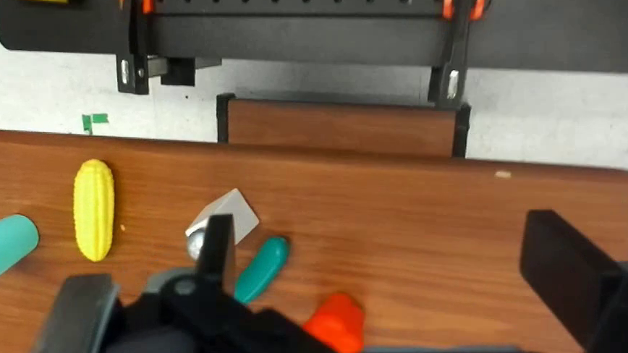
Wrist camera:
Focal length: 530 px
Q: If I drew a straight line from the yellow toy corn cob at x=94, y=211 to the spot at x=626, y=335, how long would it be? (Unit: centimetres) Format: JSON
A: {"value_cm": 43.7}
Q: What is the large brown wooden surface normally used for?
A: putting things on
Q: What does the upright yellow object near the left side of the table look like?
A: a toy corn cob
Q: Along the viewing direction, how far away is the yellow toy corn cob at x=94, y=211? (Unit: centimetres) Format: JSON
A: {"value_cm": 45.6}
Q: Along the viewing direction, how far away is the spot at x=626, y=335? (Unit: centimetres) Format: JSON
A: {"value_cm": 9.4}
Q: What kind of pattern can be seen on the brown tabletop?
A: wood grain
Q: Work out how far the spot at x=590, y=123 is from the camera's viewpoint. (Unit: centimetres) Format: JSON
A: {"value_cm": 110.8}
